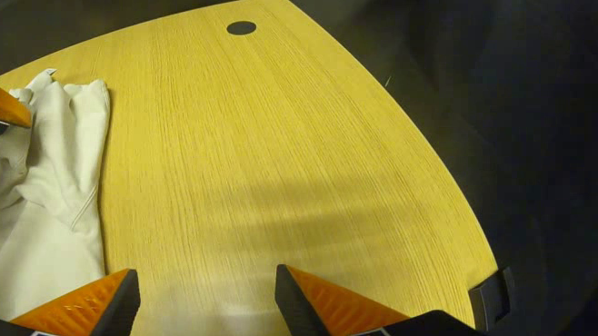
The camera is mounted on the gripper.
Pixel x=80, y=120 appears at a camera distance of 12.0 in.
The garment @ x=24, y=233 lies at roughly 8.4 in from the camera.
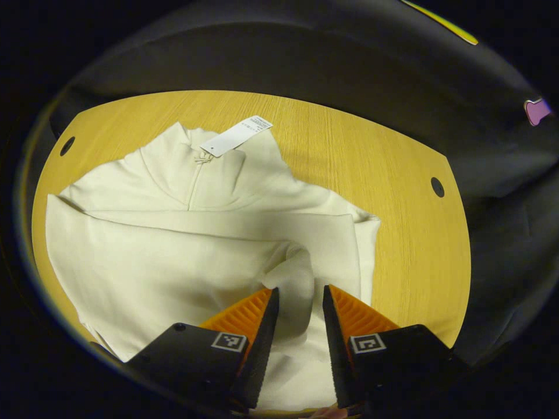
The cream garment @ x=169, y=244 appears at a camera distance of 7.4 in.
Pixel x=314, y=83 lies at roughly 10.4 in from the camera.
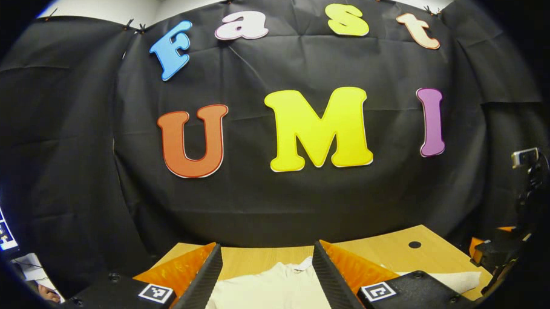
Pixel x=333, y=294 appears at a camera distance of 3.2 in.
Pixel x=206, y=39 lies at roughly 26.6 in from the camera.
